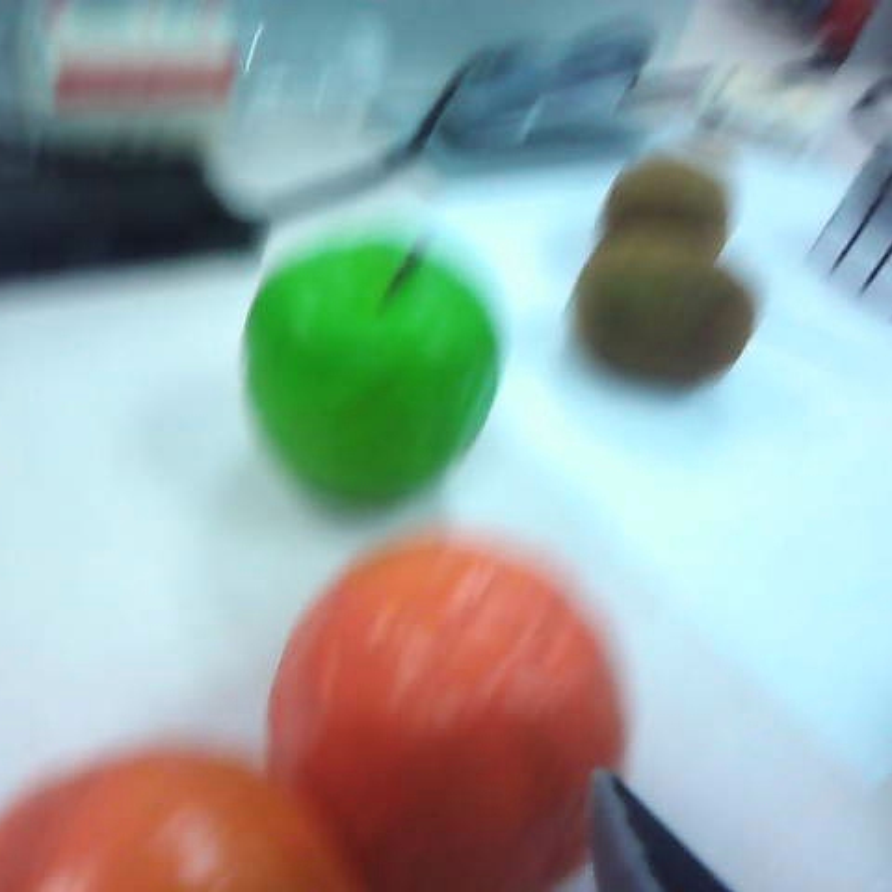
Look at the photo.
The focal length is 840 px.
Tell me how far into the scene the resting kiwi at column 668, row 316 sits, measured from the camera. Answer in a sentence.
The distance between the camera and the resting kiwi at column 668, row 316 comes out to 315 millimeters.
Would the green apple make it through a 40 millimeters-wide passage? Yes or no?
no
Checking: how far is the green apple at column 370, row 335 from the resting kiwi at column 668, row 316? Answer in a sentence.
Measured point to point, the green apple at column 370, row 335 and the resting kiwi at column 668, row 316 are 143 millimeters apart.
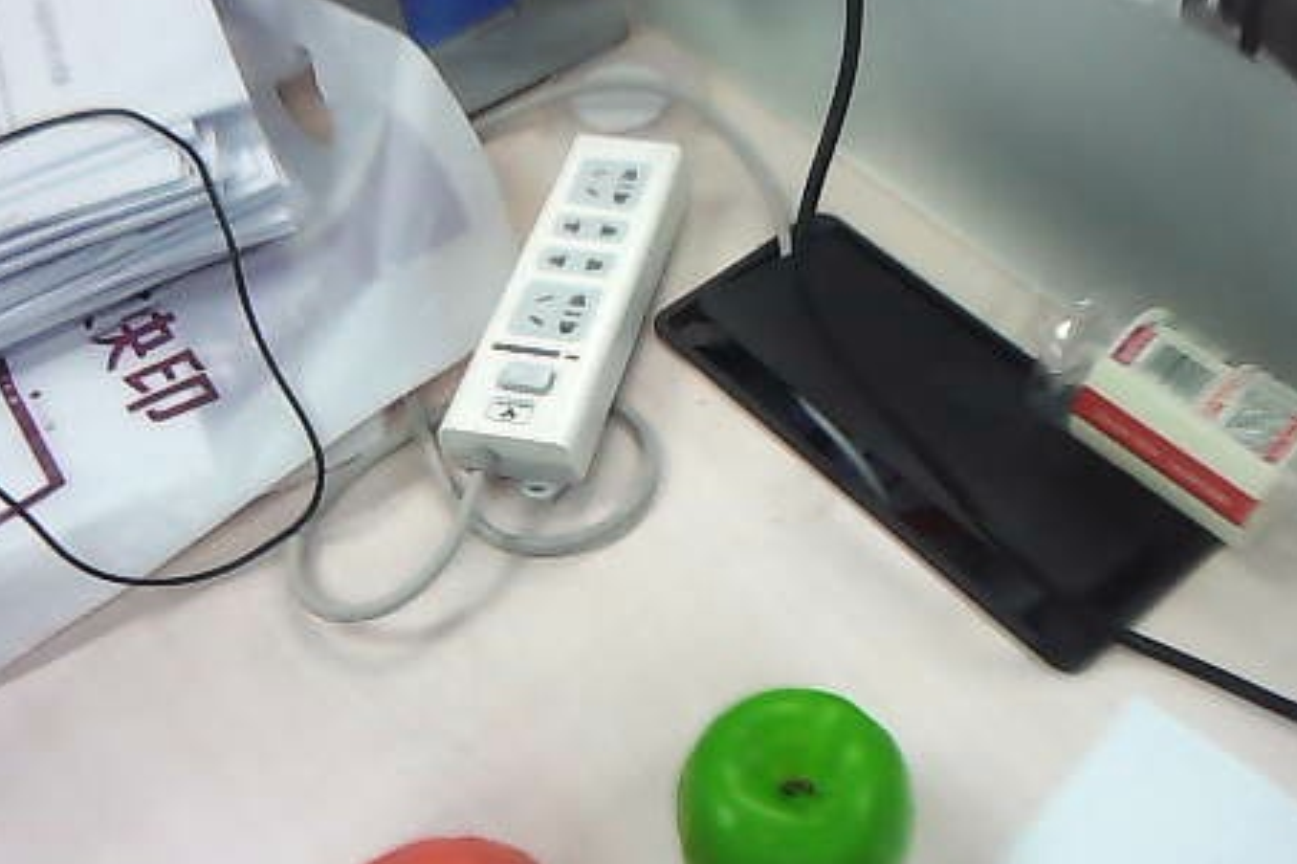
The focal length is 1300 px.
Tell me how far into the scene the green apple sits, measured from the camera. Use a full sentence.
The distance between the camera and the green apple comes out to 410 millimeters.
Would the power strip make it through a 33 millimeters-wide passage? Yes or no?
no
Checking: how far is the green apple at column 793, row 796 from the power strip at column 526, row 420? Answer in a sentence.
Measured point to point, the green apple at column 793, row 796 and the power strip at column 526, row 420 are 209 millimeters apart.
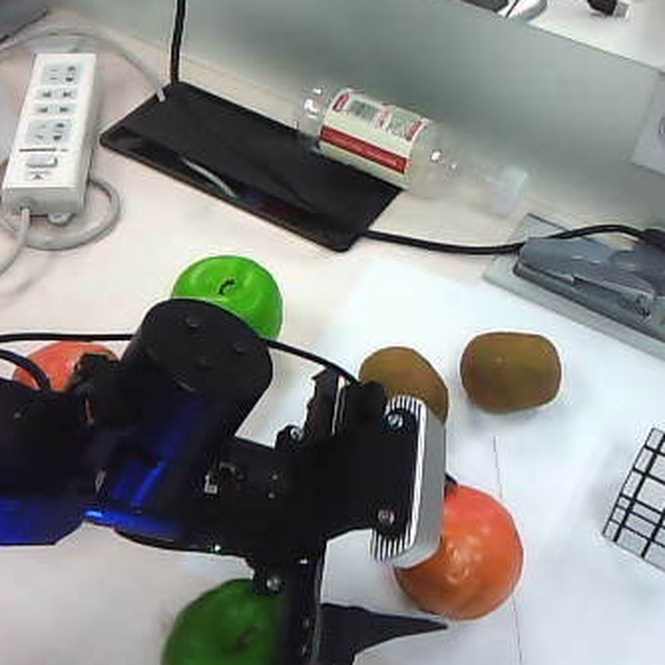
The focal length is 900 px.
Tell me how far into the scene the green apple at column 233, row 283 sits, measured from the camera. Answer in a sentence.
The distance between the camera and the green apple at column 233, row 283 comes out to 630 millimeters.
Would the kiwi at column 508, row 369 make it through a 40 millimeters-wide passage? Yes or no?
no
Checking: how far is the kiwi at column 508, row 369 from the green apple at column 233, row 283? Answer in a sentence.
Measured point to point, the kiwi at column 508, row 369 and the green apple at column 233, row 283 are 200 millimeters apart.
